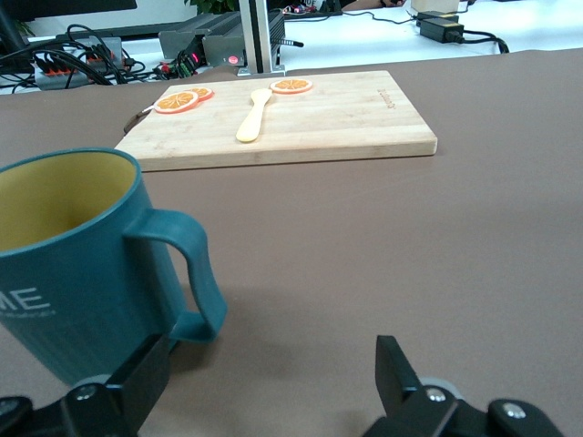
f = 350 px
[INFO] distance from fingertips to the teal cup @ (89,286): 3.3 in.
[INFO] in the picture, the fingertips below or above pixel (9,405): Above.
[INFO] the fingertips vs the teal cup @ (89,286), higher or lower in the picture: Lower.
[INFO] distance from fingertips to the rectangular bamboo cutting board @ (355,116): 11.9 in.
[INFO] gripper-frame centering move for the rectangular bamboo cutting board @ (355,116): Right: 3.1 in / up: 6.3 in.
